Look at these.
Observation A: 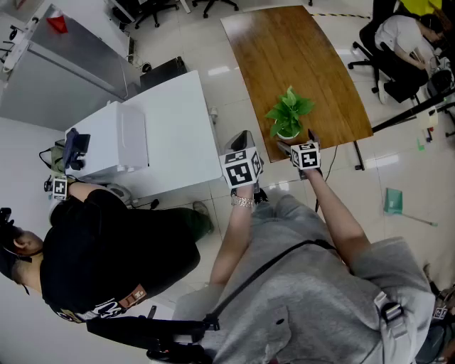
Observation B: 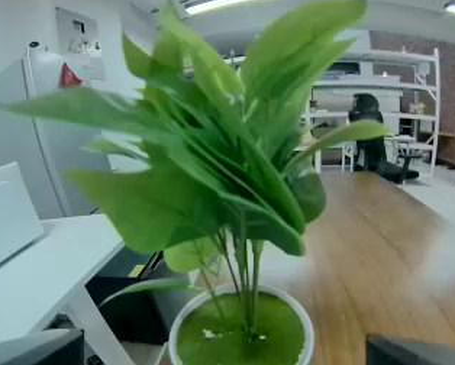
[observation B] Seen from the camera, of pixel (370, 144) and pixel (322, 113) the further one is pixel (322, 113).
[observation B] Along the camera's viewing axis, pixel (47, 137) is 0.79 m out.
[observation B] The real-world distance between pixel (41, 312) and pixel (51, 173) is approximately 0.77 m.
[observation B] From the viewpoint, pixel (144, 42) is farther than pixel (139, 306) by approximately 1.74 m.
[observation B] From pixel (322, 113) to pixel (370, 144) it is 1.30 m.
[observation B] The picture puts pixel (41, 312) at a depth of 0.26 m.
